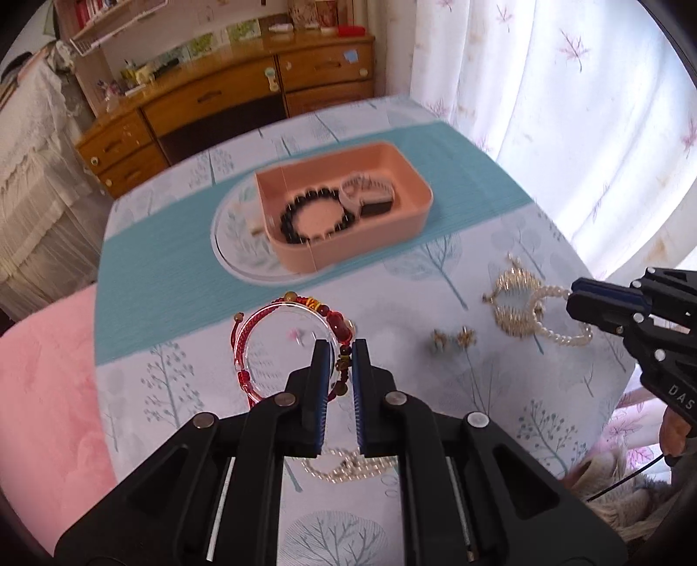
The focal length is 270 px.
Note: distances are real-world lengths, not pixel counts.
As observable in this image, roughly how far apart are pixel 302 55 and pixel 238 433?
97.9cm

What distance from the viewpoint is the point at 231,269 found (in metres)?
0.289

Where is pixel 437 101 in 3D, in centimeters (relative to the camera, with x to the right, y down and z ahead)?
(27.6, -49.7, 62.0)

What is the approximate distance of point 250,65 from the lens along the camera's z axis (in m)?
0.639

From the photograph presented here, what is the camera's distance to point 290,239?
0.292 meters

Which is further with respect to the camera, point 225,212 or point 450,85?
point 450,85

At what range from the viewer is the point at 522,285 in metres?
0.240

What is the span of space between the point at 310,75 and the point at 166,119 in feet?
1.743

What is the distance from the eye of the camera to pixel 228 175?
0.376 meters

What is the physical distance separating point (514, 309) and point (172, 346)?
0.370m

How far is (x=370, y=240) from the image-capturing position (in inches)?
10.53

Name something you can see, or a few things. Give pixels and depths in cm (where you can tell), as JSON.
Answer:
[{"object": "pink box", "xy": [414, 183], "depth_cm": 29.5}, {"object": "black bead bracelet", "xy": [289, 218]}, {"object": "pearl necklace", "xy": [348, 468]}, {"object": "watch", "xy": [370, 196]}, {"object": "red beaded bracelet", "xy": [261, 322]}]

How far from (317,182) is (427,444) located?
0.330m

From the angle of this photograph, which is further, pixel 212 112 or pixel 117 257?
pixel 212 112

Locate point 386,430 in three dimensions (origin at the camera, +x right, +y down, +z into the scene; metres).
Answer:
(0.013, 0.046, 0.069)

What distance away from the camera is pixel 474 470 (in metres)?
0.047

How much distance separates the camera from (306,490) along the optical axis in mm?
175

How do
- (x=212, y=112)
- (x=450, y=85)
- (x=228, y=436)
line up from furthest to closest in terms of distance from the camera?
(x=212, y=112) > (x=450, y=85) > (x=228, y=436)
